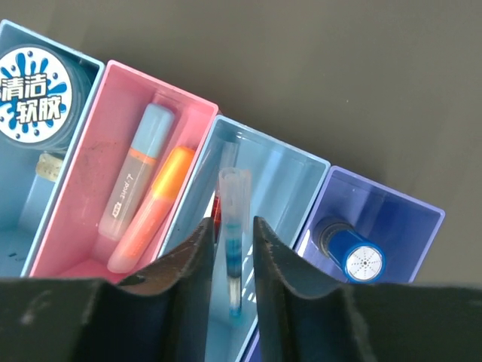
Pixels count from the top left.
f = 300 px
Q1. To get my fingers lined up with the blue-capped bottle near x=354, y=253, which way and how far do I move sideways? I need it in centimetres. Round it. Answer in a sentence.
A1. The lateral shift required before the jaws line up with the blue-capped bottle near x=354, y=253 is 7 centimetres right.

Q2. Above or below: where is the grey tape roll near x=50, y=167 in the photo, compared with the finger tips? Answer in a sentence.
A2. In the photo, the grey tape roll near x=50, y=167 is above the finger tips.

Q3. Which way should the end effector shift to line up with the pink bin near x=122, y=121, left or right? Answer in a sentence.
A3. Relative to the gripper, the pink bin near x=122, y=121 is on the left.

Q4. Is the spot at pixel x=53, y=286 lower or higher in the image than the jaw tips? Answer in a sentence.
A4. The spot at pixel x=53, y=286 is lower in the image.

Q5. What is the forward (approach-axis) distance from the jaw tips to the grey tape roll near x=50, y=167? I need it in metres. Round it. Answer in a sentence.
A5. Ignoring sideways offset, the grey tape roll near x=50, y=167 is ahead of the fingertips along the gripper's axis by 0.09 metres.

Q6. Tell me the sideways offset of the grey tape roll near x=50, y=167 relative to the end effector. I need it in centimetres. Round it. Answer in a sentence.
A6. To be in line with the grey tape roll near x=50, y=167, the fingertips should slide 15 centimetres left.

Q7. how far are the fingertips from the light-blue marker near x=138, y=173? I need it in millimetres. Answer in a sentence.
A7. The gap from the gripper tips to the light-blue marker near x=138, y=173 is around 118 millimetres.

